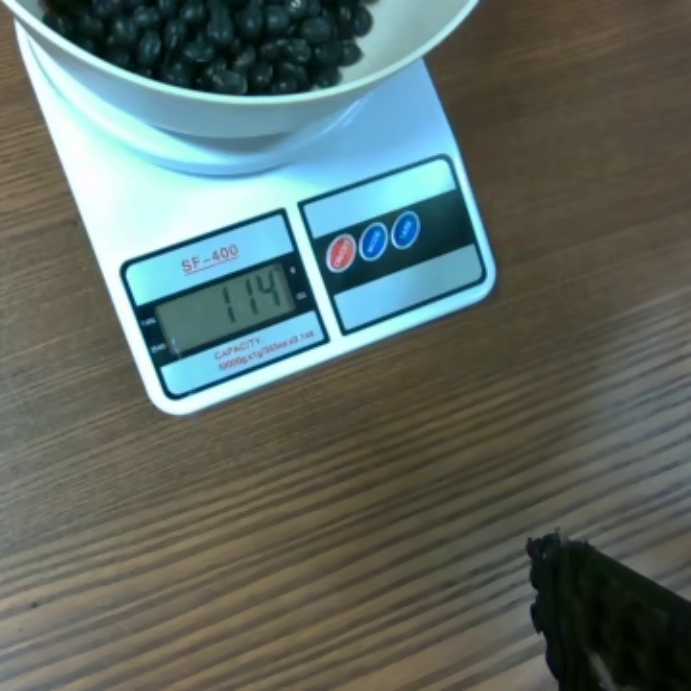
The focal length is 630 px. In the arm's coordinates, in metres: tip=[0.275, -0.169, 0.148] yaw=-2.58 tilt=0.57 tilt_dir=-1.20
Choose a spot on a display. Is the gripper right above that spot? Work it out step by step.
Display: pixel (238, 304)
Going straight down, the gripper lands at: (207, 468)
Gap right in the image ≈ 0.010 m
Gap up in the image ≈ 0.065 m
Image right, in the arm's axes = (cos(yaw), sin(yaw)) = (cos(-2.58), sin(-2.58)) = (-0.846, -0.533)
Image up, in the arm's axes = (-sin(yaw), cos(yaw)) = (0.533, -0.846)
Move = gap right × image right + gap up × image up = 0.010 × (-0.846, -0.533) + 0.065 × (0.533, -0.846) = (0.026, -0.060) m
Target = tip + move = (0.275, -0.169) + (0.026, -0.060) = (0.301, -0.229) m
Distance to move = √(0.026² + (-0.060)²) = 0.065 m
Lined up (within 0.02 m)? 0.065 ≥ 0.02, so no
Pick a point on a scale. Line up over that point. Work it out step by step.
Scale: pixel (288, 242)
Going straight down, the gripper lands at: (207, 468)
Gap right in the image ≈ 0.029 m
Gap up in the image ≈ 0.089 m
Image right, in the arm's axes = (cos(yaw), sin(yaw)) = (cos(-2.58), sin(-2.58)) = (-0.846, -0.533)
Image up, in the arm's axes = (-sin(yaw), cos(yaw)) = (0.533, -0.846)
Move = gap right × image right + gap up × image up = 0.029 × (-0.846, -0.533) + 0.089 × (0.533, -0.846) = (0.023, -0.091) m
Target = tip + move = (0.275, -0.169) + (0.023, -0.091) = (0.298, -0.260) m
Distance to move = √(0.023² + (-0.091)²) = 0.094 m
Already lined up (within 0.02 m)? 0.094 ≥ 0.02, so no
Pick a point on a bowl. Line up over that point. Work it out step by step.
Bowl: pixel (386, 45)
Going straight down, the gripper lands at: (207, 468)
Gap right in the image ≈ 0.057 m
Gap up in the image ≈ 0.153 m
Image right, in the arm's axes = (cos(yaw), sin(yaw)) = (cos(-2.58), sin(-2.58)) = (-0.846, -0.533)
Image up, in the arm's axes = (-sin(yaw), cos(yaw)) = (0.533, -0.846)
Move = gap right × image right + gap up × image up = 0.057 × (-0.846, -0.533) + 0.153 × (0.533, -0.846) = (0.033, -0.160) m
Target = tip + move = (0.275, -0.169) + (0.033, -0.160) = (0.308, -0.329) m
Distance to move = √(0.033² + (-0.160)²) = 0.163 m
Already lined up (within 0.02 m)? 0.163 ≥ 0.02, so no
